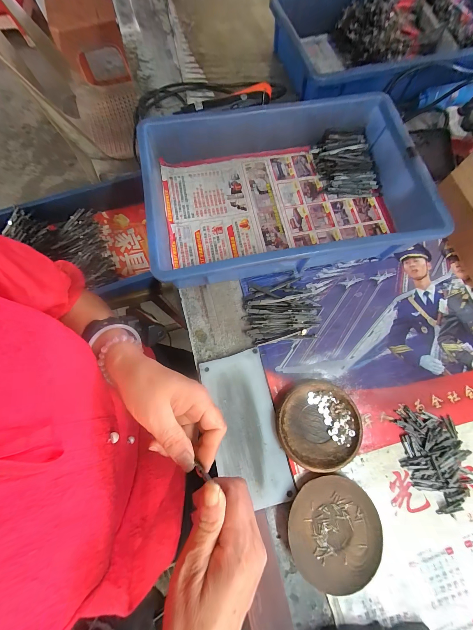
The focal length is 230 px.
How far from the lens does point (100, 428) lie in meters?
0.213

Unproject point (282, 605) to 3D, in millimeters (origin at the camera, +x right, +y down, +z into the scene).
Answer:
(54, 345, 271)

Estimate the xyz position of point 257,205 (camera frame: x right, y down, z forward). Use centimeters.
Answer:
(3.7, -19.8, 41.2)

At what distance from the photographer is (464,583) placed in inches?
10.98

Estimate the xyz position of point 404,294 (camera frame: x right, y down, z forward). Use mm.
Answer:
(282, -34, 384)

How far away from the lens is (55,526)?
163 millimetres

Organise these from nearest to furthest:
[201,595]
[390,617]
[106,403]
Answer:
1. [201,595]
2. [106,403]
3. [390,617]

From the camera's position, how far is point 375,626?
26.3 cm

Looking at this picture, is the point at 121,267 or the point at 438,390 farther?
the point at 121,267

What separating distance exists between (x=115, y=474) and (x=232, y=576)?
0.136 metres

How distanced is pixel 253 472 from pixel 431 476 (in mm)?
241

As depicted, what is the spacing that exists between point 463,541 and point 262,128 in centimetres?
69.0

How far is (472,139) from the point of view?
0.447 meters

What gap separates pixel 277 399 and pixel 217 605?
0.662 feet

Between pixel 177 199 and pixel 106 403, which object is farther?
pixel 177 199

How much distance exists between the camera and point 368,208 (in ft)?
1.394

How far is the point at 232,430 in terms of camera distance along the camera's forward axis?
0.314 metres

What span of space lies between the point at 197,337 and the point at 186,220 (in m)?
0.213

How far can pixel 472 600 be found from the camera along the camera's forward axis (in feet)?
0.901

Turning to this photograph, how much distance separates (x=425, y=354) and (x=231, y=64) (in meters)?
0.766

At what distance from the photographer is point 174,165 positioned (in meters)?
0.436

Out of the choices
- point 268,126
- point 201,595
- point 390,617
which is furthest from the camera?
point 268,126

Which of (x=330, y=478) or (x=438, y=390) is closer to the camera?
(x=330, y=478)
